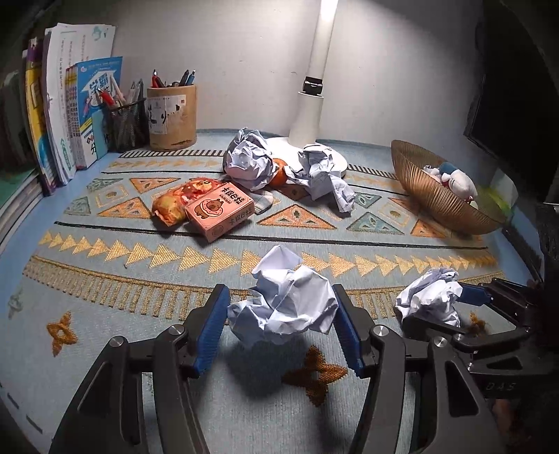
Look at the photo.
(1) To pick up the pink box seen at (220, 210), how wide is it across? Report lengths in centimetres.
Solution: roughly 5.8 cm
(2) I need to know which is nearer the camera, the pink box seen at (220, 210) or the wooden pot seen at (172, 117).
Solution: the pink box
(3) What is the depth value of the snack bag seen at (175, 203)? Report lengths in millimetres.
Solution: roughly 189 mm
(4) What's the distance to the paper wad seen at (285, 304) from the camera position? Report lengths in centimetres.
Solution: roughly 8.9 cm
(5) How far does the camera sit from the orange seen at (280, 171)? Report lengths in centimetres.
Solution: roughly 25.6 cm
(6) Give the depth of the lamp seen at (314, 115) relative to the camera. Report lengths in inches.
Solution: roughly 12.7 in
